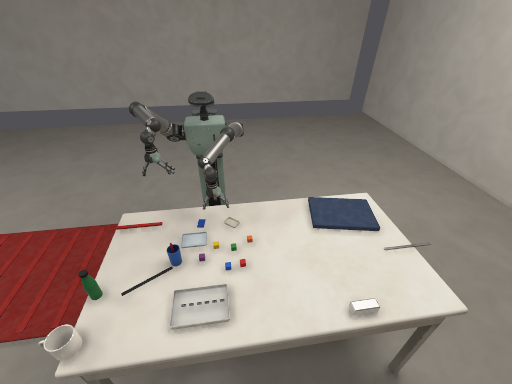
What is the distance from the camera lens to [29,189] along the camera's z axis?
337.7 cm

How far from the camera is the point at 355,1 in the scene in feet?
18.717

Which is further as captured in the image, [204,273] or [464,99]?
[464,99]

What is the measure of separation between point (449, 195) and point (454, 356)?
2.270 meters

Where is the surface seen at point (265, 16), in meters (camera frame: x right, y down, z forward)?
(0.213, -3.939, 5.613)

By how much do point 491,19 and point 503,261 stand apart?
3027mm

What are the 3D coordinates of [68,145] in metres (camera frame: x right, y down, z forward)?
(-3.362, -0.834, 4.483)

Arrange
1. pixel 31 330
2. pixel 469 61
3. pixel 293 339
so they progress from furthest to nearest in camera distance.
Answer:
pixel 469 61 → pixel 31 330 → pixel 293 339

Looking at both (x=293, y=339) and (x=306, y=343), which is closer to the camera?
(x=293, y=339)

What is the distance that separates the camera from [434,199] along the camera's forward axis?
328.0 cm

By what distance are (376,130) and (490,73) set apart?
203.4cm

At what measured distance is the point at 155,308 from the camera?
1164 millimetres

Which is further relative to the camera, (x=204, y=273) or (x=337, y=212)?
(x=337, y=212)

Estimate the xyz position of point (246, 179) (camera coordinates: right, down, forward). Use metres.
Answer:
(-0.138, -0.181, 3.629)

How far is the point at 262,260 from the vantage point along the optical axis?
1.395 meters

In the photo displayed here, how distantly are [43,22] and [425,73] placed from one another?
7413mm

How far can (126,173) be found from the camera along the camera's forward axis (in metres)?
3.732

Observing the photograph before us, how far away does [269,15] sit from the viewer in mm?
5613

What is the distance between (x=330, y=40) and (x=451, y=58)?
3.085 metres

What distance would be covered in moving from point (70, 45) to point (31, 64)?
39.15 inches

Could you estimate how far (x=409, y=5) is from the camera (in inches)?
176.07

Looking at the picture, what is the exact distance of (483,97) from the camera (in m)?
3.360

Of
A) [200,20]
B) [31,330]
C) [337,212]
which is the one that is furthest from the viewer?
[200,20]
